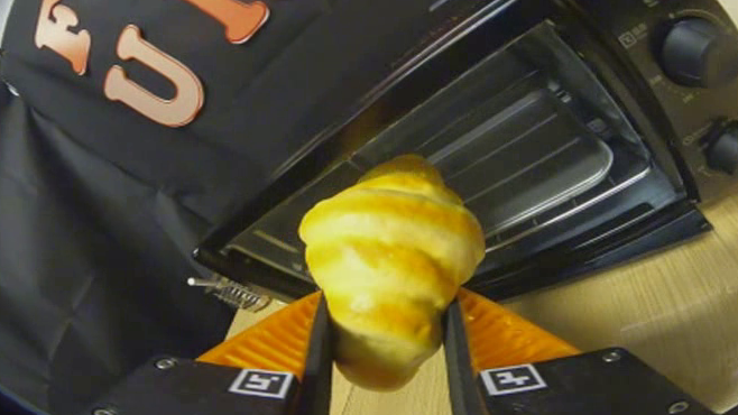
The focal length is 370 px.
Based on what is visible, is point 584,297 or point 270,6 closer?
point 584,297

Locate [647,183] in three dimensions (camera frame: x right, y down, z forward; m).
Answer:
(0.152, -0.010, 0.159)

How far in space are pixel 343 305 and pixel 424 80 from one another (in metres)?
0.103

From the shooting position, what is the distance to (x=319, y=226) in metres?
0.139

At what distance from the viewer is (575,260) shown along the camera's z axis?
0.671ft

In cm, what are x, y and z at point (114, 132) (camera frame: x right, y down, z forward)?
(-80.2, -23.7, 93.1)

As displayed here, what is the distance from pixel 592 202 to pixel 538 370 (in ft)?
0.506

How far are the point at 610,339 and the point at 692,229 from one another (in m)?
0.087

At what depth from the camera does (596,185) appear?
0.181 m

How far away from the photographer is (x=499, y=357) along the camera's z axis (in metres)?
0.090

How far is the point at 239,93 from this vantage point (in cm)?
78.7

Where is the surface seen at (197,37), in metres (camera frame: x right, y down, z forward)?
(-0.392, -0.420, 0.675)

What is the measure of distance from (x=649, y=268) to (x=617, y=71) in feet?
0.471

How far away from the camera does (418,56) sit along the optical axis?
13.2 cm

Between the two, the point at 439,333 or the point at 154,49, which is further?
the point at 154,49

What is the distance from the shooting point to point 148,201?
1.142m

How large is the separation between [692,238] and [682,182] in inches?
1.81

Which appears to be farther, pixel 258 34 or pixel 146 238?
pixel 146 238

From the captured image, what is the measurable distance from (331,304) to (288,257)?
190mm

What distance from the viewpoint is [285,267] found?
0.307 meters

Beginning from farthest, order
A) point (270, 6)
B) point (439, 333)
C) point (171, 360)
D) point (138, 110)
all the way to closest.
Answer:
point (138, 110)
point (270, 6)
point (439, 333)
point (171, 360)

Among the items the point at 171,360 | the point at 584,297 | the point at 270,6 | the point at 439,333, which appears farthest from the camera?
the point at 270,6

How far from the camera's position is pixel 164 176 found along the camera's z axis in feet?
3.463
